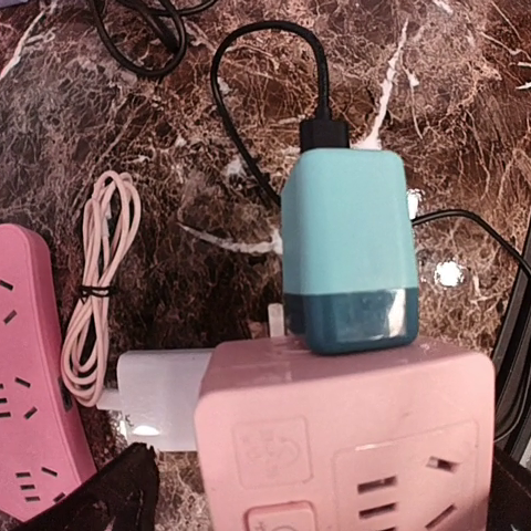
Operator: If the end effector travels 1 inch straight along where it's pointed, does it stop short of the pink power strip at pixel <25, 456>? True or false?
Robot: False
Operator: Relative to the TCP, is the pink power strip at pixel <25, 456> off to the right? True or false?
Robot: False
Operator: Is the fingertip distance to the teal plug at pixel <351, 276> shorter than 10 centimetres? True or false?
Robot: True
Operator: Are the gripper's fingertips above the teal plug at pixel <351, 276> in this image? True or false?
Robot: False
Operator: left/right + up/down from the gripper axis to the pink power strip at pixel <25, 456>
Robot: Left: 12.5 centimetres; down: 3.8 centimetres
